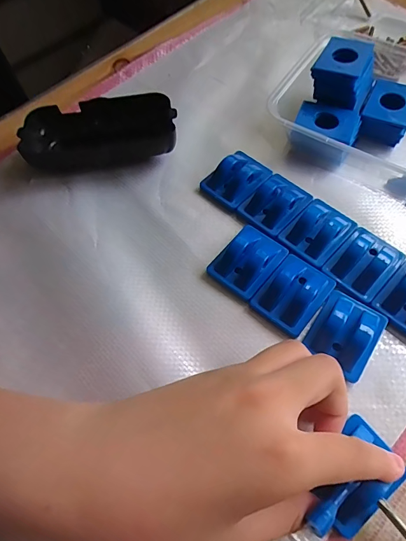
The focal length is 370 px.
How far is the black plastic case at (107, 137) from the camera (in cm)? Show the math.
Edge pixels: (17, 145), (175, 128)
Physical size ≈ 12.1 cm
Apparent size = √((175 − 17)² + (145 − 128)²) = 159 px
Depth = focal length × physical size ÷ apparent size = 370 × 12.1 ÷ 159 = 28.2 cm
